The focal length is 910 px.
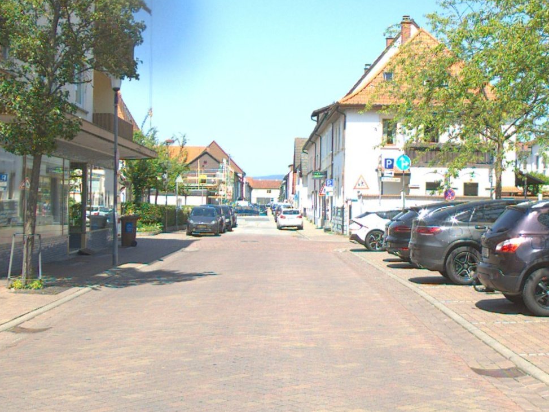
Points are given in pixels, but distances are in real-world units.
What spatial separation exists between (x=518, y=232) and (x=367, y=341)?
145 inches

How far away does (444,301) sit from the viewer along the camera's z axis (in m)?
14.8

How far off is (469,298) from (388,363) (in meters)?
6.34

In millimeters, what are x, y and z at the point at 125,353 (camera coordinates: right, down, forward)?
(-1554, 1464, 9627)

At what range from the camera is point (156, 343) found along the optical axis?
33.7 feet

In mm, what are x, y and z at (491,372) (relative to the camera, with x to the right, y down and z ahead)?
(2215, 1619, 9234)

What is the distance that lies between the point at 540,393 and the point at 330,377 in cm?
186

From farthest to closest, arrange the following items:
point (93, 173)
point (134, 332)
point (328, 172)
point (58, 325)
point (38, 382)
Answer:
point (328, 172) > point (93, 173) > point (58, 325) > point (134, 332) > point (38, 382)

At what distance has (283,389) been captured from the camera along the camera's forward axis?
24.9ft

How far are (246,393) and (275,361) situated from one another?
1367mm

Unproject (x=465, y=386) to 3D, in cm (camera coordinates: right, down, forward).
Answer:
(168, 152, 798)

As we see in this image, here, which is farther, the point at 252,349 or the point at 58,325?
the point at 58,325

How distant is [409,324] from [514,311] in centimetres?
201

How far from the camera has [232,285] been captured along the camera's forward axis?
17.1 meters

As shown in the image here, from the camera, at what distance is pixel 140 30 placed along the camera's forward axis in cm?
1630

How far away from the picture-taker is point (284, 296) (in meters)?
15.5

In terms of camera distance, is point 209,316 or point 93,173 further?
point 93,173

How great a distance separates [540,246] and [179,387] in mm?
6969

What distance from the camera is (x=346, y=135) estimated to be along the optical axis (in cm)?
4886

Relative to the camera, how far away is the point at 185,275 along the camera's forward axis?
66.8 feet

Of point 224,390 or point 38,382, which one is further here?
point 38,382

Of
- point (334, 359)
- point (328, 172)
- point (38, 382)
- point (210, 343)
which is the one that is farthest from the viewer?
point (328, 172)

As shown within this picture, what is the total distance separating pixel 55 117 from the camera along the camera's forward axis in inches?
637
